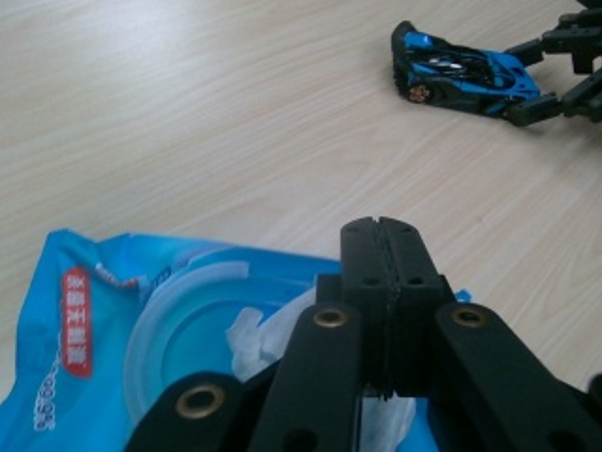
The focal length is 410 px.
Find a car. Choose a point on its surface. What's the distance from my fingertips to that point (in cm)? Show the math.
Where the fingertips would meet: pixel (371, 253), depth ≈ 11.4 cm
Car: pixel (458, 78), depth ≈ 35.0 cm
Ahead = object depth - fingertip depth = 35.0 - 11.4 = 23.6 cm
Right of the fingertips ≈ 9.4 cm
Down from the fingertips ≈ -13.5 cm
Total distance = √(ahead² + right² + down²) = √(23.6² + 9.4² + (-13.5)²) = 28.8 cm
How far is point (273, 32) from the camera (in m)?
0.369
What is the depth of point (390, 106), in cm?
35.3
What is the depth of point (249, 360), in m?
0.147
